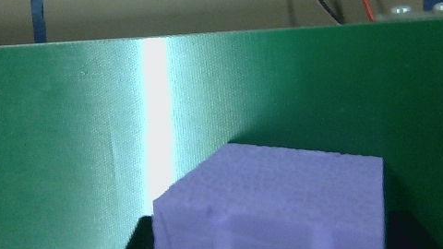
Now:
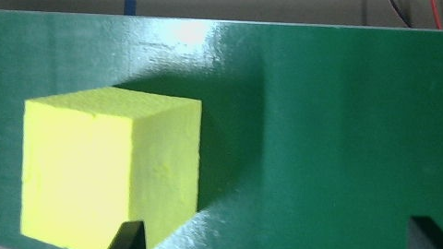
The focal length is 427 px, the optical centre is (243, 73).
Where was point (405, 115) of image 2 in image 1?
[331, 129]
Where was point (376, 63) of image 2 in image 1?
[290, 70]
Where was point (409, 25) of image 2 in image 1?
[338, 18]
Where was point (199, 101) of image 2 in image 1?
hidden
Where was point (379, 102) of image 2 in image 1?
[300, 116]
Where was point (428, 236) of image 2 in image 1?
on the gripper
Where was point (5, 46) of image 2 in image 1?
out of view
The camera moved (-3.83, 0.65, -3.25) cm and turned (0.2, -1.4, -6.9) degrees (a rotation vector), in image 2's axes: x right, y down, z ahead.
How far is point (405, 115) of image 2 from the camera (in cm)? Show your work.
In image 1: (331, 129)
Lens distortion: small
Corrected for the turn = (331, 129) rotated by (-0.2, 1.4, 6.9) degrees = (334, 142)
Disparity in x = 334 − 405 = -71 px
Pixels from centre = 334 − 243 = 91 px
Depth = (focal length × move right − pixels from centre × move ahead) ÷ disparity = (427 × (-3.83) − 91 × (-3.25)) ÷ (-71) = (-1635.41 − (-295.75)) ÷ (-71) = -1339.66 ÷ (-71) = 18.9 cm
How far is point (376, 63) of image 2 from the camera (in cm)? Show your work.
In image 1: (290, 70)
Lens distortion: small
Corrected for the turn = (290, 70) rotated by (-0.2, 1.4, 6.9) degrees = (300, 78)
Disparity in x = 300 − 376 = -76 px
Pixels from centre = 300 − 243 = 57 px
Depth = (focal length × move right − pixels from centre × move ahead) ÷ disparity = (427 × (-3.83) − 57 × (-3.25)) ÷ (-76) = (-1635.41 − (-185.25)) ÷ (-76) = -1450.16 ÷ (-76) = 19.1 cm
